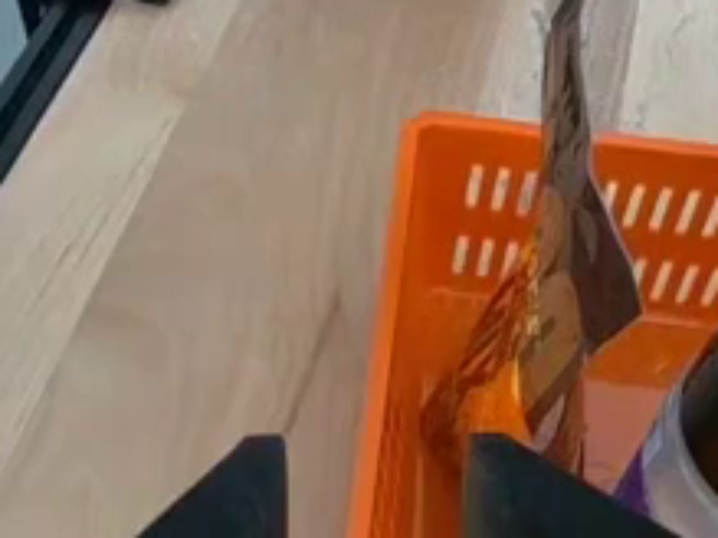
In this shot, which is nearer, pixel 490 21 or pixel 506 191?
pixel 506 191

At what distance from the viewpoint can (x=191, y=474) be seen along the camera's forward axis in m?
0.275

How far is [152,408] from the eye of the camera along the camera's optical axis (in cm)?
28.6

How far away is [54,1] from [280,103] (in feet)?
0.341

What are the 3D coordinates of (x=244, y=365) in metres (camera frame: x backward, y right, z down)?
(-0.296, -0.033, 0.027)

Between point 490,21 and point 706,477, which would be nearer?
point 706,477

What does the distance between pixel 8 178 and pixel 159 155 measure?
0.160 ft

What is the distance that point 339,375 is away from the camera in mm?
296

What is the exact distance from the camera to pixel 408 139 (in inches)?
10.68

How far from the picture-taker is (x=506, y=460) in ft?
0.319

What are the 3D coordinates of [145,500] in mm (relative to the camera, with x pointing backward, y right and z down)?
(-270, -56, 60)

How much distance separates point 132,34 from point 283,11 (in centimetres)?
5.5

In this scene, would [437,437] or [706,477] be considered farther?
[437,437]

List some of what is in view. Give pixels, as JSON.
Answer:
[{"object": "brown taco seasoning packet", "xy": [558, 227]}]

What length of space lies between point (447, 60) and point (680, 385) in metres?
0.216

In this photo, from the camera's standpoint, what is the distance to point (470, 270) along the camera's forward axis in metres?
0.299

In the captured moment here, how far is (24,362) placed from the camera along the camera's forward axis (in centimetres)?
29.2

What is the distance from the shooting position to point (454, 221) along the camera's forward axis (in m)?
0.289
